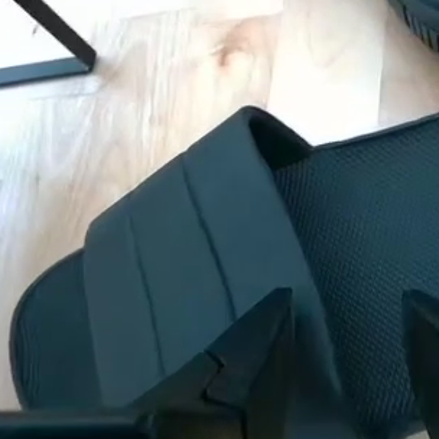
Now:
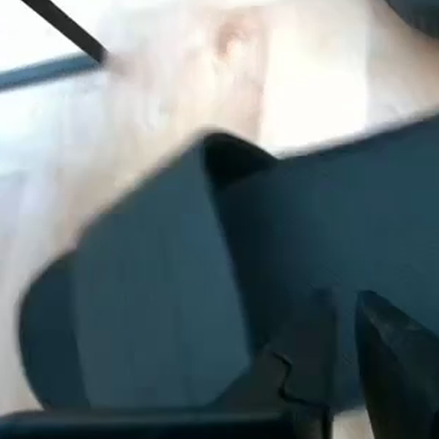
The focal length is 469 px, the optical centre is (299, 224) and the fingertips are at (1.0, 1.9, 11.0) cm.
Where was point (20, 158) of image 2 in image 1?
out of view
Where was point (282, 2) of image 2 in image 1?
[289, 15]
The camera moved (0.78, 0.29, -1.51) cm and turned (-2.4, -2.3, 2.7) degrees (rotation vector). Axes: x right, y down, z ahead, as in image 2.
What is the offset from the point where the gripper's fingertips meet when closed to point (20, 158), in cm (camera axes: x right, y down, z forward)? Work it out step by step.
Match in image 1: out of view, so can't triangulate
Depth: about 26.0 cm
Right of the camera = (x - centre x) * depth / focal length = (20 - 299) * 26.0 / 469 = -15.5 cm
Down from the camera = (y - centre y) * depth / focal length = (158 - 224) * 26.0 / 469 = -3.7 cm
Offset = (right, down, depth) - fingertips = (-15.5, -3.7, 26.0) - (1.0, 1.9, 11.0) = (-16.5, -5.6, 15.0) cm
Between the fingers? no
